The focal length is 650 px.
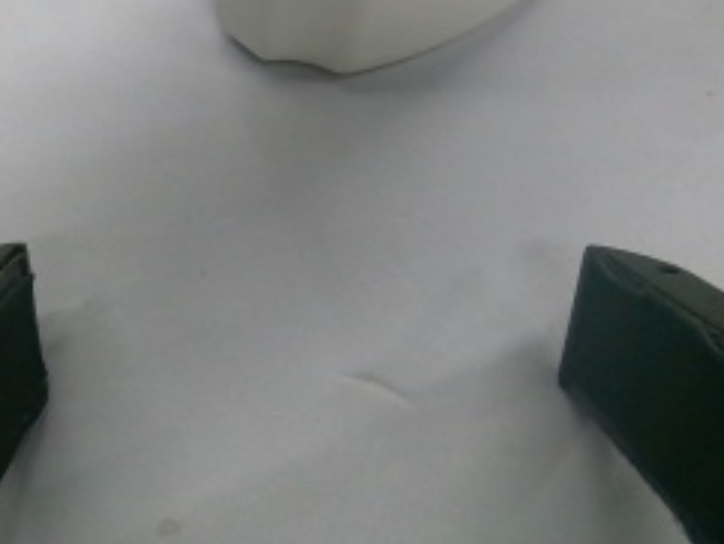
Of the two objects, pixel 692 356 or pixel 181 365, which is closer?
pixel 692 356

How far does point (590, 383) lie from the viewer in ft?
0.30

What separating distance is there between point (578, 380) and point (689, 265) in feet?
0.12

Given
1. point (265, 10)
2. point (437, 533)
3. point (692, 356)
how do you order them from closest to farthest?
point (692, 356), point (437, 533), point (265, 10)

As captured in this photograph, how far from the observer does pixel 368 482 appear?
3.83 inches

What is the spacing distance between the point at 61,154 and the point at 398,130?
0.06 metres

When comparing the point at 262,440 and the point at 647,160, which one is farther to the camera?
the point at 647,160

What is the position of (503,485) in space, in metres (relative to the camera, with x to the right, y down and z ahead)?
(0.021, 0.032, 0.100)

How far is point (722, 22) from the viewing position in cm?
15.1

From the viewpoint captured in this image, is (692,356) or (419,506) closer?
(692,356)

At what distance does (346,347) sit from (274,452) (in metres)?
0.02

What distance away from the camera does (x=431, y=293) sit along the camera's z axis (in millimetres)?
112

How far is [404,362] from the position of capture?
0.349ft

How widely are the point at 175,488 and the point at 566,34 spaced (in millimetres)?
118

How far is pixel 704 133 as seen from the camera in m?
0.14

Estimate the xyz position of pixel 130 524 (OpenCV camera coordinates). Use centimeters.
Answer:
(-3.3, 3.6, 8.9)

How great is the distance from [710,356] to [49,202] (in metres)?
0.10

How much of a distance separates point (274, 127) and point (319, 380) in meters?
0.05

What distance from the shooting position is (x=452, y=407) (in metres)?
0.10

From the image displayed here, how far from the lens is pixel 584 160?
129 mm

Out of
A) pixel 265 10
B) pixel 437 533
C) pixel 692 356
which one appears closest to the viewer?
pixel 692 356

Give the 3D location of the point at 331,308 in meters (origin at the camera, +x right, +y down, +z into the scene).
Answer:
(-0.005, 0.006, 0.109)

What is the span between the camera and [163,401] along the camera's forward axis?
0.319 ft
